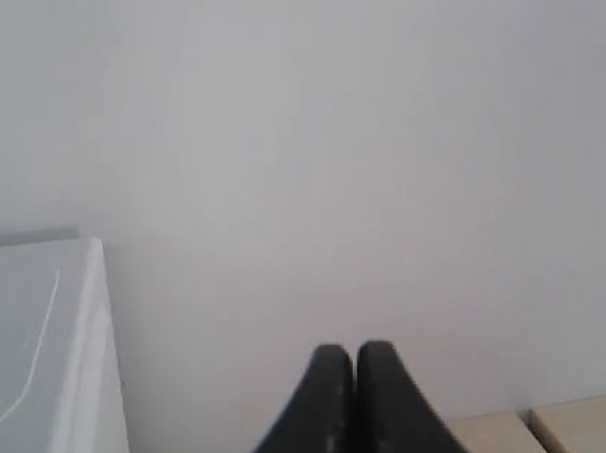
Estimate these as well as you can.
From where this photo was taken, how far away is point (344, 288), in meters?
About 0.638 meters.
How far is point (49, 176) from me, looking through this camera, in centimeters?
About 55.1 centimeters.
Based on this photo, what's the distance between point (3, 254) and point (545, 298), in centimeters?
About 46.8 centimeters.
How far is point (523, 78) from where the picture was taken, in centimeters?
About 58.5 centimeters.
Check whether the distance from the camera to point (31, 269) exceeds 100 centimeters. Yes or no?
No.
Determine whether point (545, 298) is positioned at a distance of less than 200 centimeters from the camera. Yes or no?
Yes.
